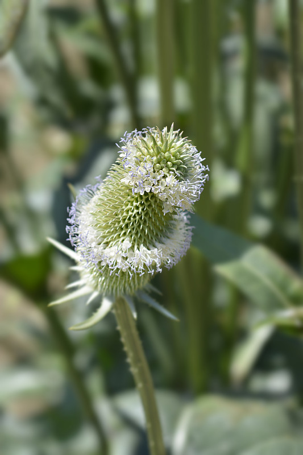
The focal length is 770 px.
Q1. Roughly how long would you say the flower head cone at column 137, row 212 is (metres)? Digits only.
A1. 0.062

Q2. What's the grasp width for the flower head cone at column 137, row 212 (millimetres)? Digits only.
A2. 40

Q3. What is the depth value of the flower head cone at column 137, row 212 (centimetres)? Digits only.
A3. 26.7

